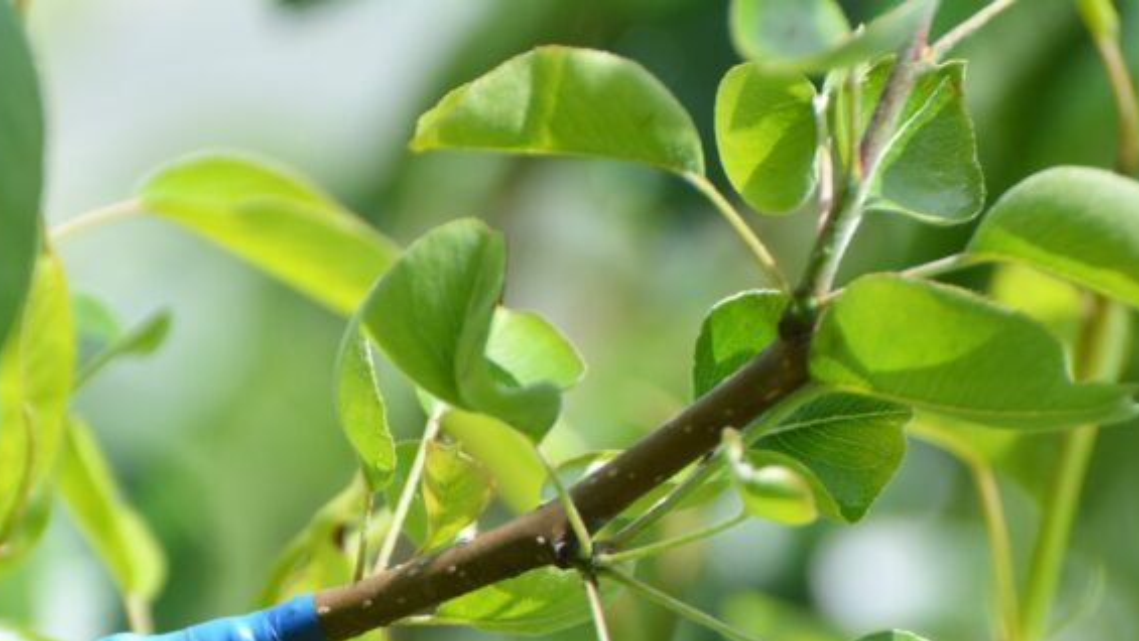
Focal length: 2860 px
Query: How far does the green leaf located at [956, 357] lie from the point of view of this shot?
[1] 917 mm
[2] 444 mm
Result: [2] 444 mm
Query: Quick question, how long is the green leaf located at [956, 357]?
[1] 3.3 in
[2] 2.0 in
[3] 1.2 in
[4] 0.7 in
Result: [2] 2.0 in
